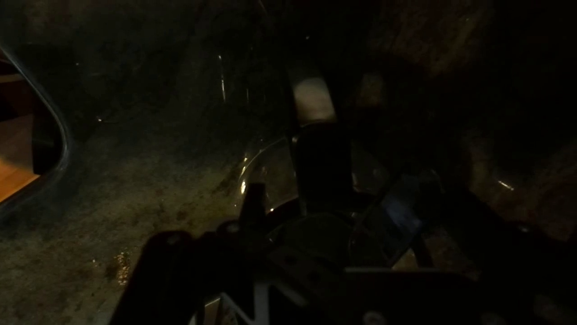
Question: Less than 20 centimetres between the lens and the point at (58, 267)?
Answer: Nope.

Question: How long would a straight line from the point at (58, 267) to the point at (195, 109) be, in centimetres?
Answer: About 23.9 centimetres.

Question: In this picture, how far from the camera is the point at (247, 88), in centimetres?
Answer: About 31.6 centimetres.

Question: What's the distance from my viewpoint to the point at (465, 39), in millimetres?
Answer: About 313 millimetres.

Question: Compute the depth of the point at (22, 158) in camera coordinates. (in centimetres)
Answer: About 119.6 centimetres.

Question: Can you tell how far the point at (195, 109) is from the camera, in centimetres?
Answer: About 31.9 centimetres.

